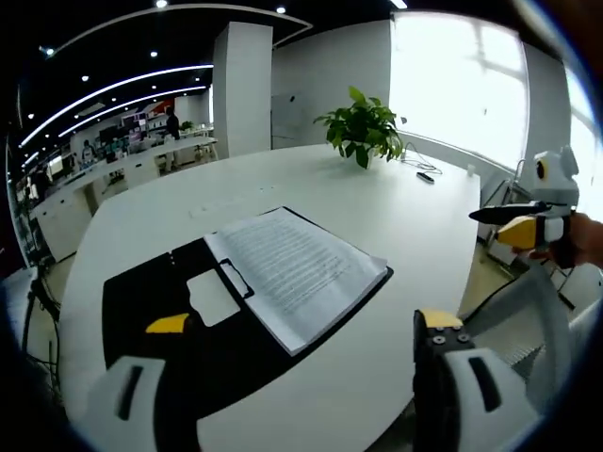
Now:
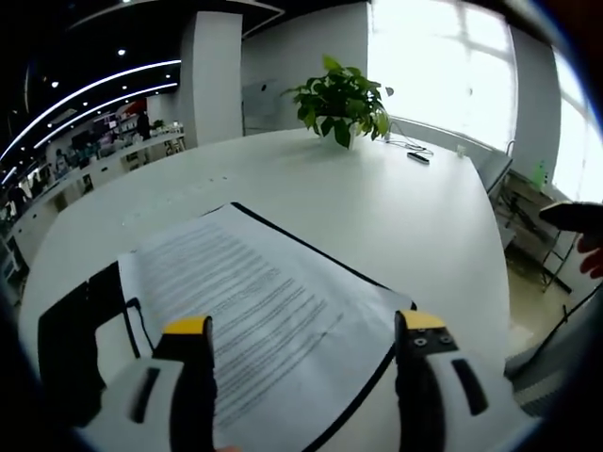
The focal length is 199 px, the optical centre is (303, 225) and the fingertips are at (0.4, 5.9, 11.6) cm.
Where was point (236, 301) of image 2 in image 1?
[297, 257]
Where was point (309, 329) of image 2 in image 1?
[334, 269]
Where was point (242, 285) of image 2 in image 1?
[300, 250]
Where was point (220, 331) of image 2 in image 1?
[289, 270]
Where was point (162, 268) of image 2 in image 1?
[245, 242]
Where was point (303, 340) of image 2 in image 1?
[331, 274]
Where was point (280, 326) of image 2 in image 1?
[320, 267]
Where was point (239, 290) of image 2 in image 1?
[299, 252]
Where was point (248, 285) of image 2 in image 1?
[303, 250]
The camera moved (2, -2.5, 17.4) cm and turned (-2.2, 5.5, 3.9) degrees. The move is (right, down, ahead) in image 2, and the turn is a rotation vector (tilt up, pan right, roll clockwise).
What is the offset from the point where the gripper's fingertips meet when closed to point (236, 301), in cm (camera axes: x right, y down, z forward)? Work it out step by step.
Match in image 1: (297, 257)
Lens distortion: too large to triangulate
Depth by eye ≈ 15.9 cm
Right of the camera ≈ -6.0 cm
Down from the camera ≈ 6.7 cm
Offset = (right, down, depth) - fingertips = (-6.0, 6.7, 15.9) - (0.4, 5.9, 11.6) = (-6.4, 0.8, 4.3) cm
Between the fingers? no
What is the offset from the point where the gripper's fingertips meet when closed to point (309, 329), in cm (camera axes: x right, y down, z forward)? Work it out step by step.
Match in image 1: (334, 269)
Lens distortion: too large to triangulate
Depth by eye ≈ 13.9 cm
Right of the camera ≈ 0.5 cm
Down from the camera ≈ 8.0 cm
Offset = (right, down, depth) - fingertips = (0.5, 8.0, 13.9) - (0.4, 5.9, 11.6) = (0.1, 2.1, 2.3) cm
Between the fingers? no
